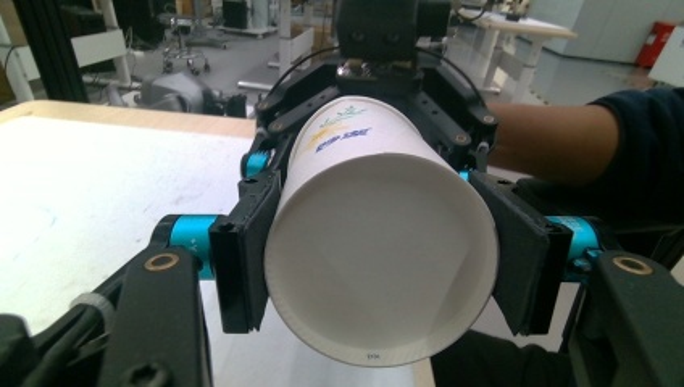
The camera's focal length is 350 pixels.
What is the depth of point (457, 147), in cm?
16.4
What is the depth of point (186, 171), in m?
0.398
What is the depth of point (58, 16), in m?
1.052
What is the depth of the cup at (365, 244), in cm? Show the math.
Real size ~ 5.1 cm
Opposite edges: (285, 321), (449, 166)
Size in pixels = sqrt((449 - 285)**2 + (321 - 166)**2) = 226 px
Distance = focal length * real size / size in pixels = 350 * 5.1 / 226 = 7.9 cm
